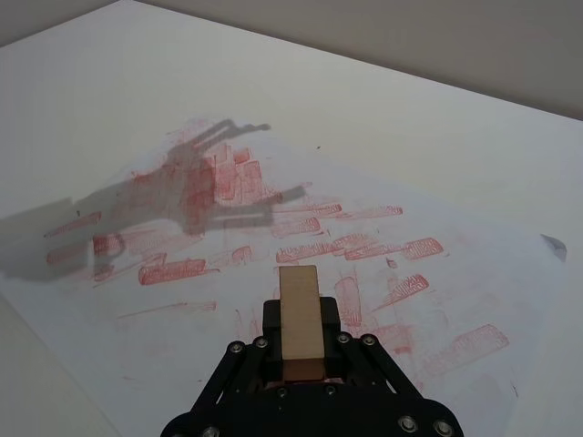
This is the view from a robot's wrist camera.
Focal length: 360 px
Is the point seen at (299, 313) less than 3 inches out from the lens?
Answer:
no
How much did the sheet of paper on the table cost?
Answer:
I can't tell what the paper cost from a photo.
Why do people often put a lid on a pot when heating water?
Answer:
The lid traps heat, so the water boils sooner.
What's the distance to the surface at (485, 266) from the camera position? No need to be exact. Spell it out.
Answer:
eight inches
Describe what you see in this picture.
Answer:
A black gripper holds a tan rectangular block above a white sheet covered in red marks on a white table, with a shadow falling across the left side.
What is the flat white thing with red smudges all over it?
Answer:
It's a sheet of paper lying on the table.
